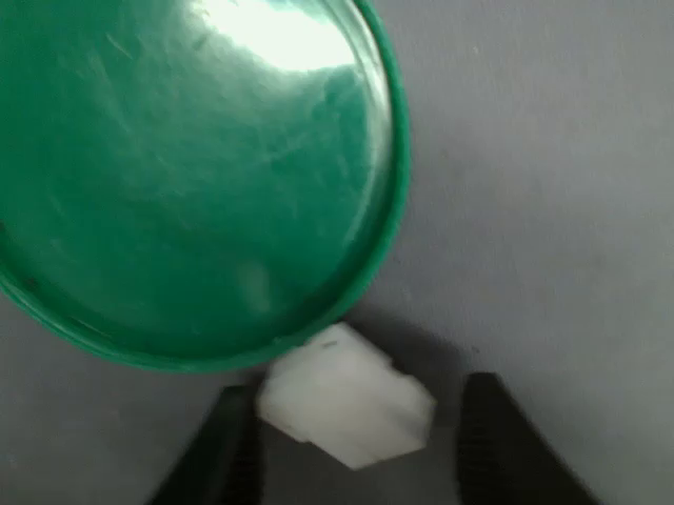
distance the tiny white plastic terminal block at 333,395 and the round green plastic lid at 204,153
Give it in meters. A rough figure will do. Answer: 0.05 meters
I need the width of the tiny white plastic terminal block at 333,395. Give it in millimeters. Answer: 29 millimeters
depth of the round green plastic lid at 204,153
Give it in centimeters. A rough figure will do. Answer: 12 centimeters
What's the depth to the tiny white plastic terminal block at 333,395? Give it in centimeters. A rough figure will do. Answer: 12 centimeters
